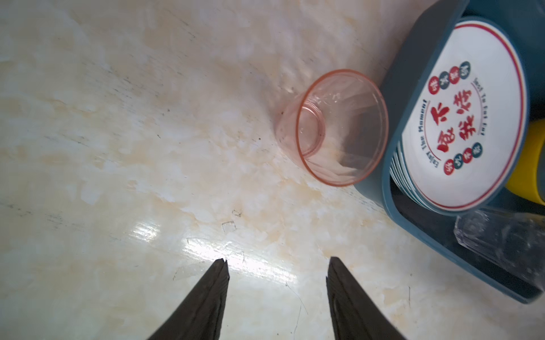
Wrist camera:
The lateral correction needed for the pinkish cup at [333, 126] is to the right.
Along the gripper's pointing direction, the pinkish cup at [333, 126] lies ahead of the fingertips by 0.144 meters.
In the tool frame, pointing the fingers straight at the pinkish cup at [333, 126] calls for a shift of 0.067 meters right and 0.026 meters up.
